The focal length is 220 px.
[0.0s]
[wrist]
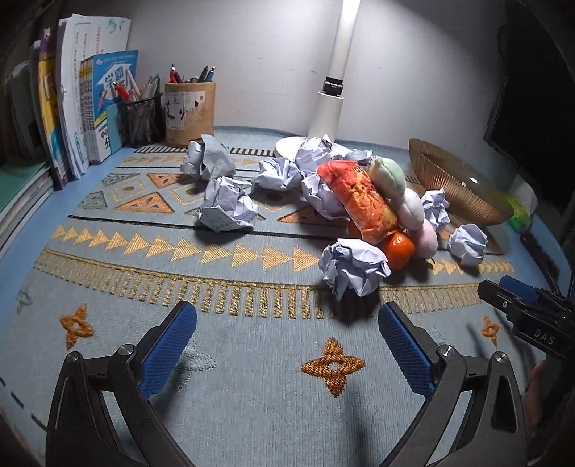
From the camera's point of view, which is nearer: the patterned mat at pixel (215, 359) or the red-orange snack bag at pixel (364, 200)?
The patterned mat
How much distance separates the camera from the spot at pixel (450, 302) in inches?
7.1 in
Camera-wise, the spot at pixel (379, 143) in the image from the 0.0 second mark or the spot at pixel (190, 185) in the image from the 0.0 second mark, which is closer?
The spot at pixel (190, 185) in the image from the 0.0 second mark
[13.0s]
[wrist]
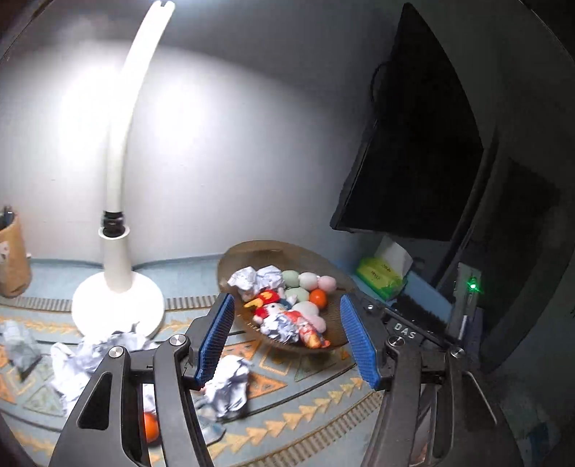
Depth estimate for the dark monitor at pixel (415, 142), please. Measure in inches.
14.9 in
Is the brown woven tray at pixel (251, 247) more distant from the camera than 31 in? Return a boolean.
False
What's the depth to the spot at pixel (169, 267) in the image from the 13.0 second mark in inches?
14.9 in
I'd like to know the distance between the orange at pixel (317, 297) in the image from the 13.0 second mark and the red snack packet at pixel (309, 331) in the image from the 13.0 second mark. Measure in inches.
4.5 in
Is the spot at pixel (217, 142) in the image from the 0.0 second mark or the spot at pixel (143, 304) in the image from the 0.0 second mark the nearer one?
The spot at pixel (143, 304) in the image from the 0.0 second mark
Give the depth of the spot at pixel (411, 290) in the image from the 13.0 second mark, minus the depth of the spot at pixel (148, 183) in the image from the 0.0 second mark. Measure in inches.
11.9 in
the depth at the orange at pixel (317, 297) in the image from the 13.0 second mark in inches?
15.9 in
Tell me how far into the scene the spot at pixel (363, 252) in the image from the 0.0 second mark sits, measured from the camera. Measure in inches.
5.8 in
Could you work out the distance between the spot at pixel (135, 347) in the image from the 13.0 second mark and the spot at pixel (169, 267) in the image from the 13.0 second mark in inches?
8.9 in
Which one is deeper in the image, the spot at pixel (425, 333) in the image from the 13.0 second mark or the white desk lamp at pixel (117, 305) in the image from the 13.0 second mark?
The white desk lamp at pixel (117, 305) in the image from the 13.0 second mark
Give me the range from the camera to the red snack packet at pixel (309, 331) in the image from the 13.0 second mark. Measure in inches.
11.6 in
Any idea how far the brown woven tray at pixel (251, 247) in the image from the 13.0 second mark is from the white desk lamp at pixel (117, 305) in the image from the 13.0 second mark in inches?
10.9 in
